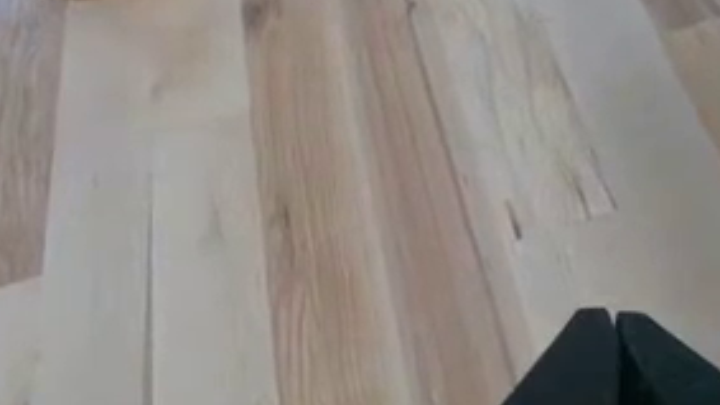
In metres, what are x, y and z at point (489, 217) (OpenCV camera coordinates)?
(0.048, 0.006, 0.300)

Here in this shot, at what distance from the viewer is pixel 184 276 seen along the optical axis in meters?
0.325

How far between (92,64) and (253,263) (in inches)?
5.91

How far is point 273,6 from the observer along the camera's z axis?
403 millimetres

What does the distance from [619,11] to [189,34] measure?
0.198 m

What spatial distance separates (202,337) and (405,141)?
0.105 meters

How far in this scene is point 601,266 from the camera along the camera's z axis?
276 mm

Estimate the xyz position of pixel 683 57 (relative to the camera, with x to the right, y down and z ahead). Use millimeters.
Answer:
(130, -59, 317)

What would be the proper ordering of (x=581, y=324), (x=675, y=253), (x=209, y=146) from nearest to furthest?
1. (x=581, y=324)
2. (x=675, y=253)
3. (x=209, y=146)

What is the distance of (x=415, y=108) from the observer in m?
0.341

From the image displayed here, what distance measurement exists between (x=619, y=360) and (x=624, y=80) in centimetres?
25.7

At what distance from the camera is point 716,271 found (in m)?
0.261

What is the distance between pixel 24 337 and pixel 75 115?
0.108m

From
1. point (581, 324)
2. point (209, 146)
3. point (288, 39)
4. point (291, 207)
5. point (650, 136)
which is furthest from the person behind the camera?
point (288, 39)

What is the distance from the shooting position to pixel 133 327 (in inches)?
12.56

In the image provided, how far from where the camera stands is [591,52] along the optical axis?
0.332 m

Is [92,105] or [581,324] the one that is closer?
[581,324]

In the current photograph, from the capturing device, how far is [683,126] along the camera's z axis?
29.8 cm

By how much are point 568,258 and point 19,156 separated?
0.796 ft

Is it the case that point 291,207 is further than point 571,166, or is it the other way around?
point 291,207

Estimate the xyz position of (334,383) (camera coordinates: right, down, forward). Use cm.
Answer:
(-0.7, 6.0, 28.1)

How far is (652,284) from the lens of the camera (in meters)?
0.266

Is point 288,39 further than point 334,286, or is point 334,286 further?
point 288,39
